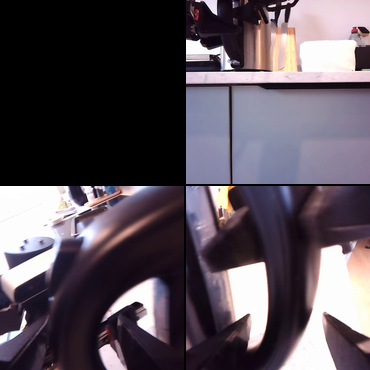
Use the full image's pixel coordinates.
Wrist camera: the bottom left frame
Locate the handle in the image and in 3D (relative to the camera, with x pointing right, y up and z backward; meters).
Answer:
(111, 263), at (0.008, 0.006, -0.078)

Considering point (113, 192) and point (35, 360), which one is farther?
point (113, 192)

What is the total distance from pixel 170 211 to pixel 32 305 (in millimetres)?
180

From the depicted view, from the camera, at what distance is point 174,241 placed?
0.244 ft

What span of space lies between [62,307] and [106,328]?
0.116m

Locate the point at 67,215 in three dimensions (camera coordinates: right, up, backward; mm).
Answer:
(-150, 390, -1184)

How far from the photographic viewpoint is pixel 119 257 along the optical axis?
0.252ft

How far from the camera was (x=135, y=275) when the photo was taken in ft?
0.265

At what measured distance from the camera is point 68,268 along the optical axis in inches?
3.33

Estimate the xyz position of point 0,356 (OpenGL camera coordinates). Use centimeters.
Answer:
(-3.8, -3.3, -7.7)

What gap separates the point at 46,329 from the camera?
0.113 meters

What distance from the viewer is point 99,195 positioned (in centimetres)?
120.1

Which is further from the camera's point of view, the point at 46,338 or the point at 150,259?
the point at 46,338

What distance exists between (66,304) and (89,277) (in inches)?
0.66

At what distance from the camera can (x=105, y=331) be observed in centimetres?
19.6

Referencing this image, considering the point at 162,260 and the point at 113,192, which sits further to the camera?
the point at 113,192

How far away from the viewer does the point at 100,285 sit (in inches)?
3.20

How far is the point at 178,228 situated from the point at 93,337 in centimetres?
6.0
